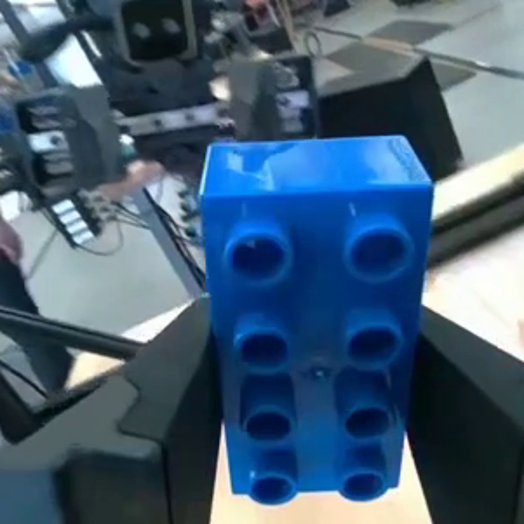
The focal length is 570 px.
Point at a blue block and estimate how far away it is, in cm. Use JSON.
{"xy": [314, 204], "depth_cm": 7.7}
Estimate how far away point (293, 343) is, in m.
0.088
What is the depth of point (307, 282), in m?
0.082
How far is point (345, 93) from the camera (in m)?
2.468
